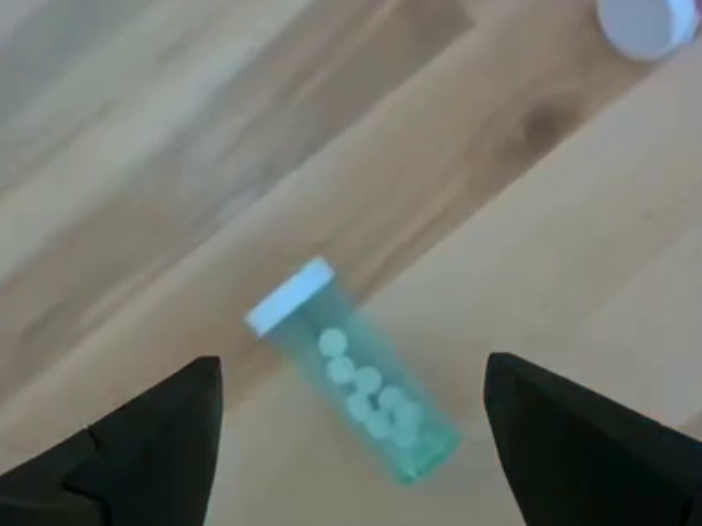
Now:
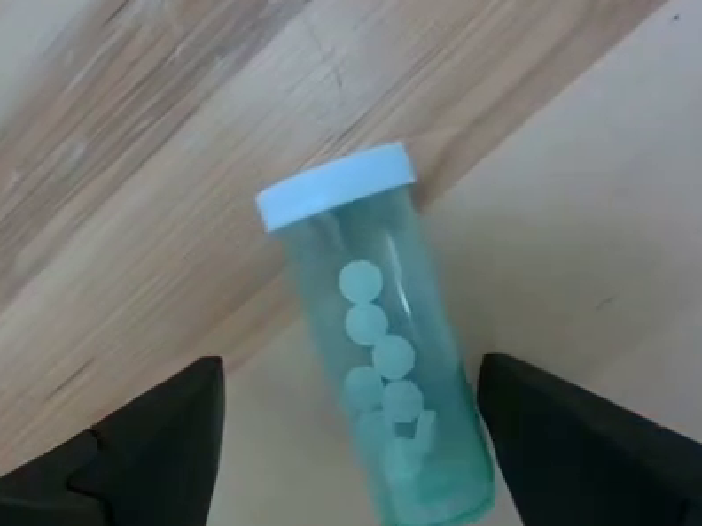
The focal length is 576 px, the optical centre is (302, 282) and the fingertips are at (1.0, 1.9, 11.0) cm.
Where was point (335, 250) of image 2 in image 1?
[306, 331]
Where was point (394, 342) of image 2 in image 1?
[365, 372]
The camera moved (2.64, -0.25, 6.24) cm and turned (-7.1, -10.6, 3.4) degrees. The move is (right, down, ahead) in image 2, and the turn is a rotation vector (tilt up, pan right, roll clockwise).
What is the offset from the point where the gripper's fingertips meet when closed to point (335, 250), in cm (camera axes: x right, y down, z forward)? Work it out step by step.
In image 1: (306, 331)
Lens distortion: small
Corrected for the turn = (306, 331) rotated by (7.1, 10.6, -3.4) degrees = (415, 256)
Parallax in x = 415 - 335 = 80 px
Pixels from centre = 415 - 302 = 113 px
Depth = (focal length * move right - pixels from centre * move ahead) / parallax = (576 * 2.64 - 113 * 6.24) / 80 = (1520.64 - 705.12) / 80 = 815.52 / 80 = 10.2 cm
Right of the camera = (x - centre x) * depth / focal length = (335 - 302) * 10.2 / 576 = 0.6 cm
Down from the camera = (y - centre y) * depth / focal length = (250 - 282) * 10.2 / 576 = -0.6 cm
Offset = (right, down, depth) - fingertips = (0.6, -0.6, 10.2) - (1.0, 1.9, 11.0) = (-0.4, -2.5, -0.8) cm
If I closed now, would that point be between the fingertips? no
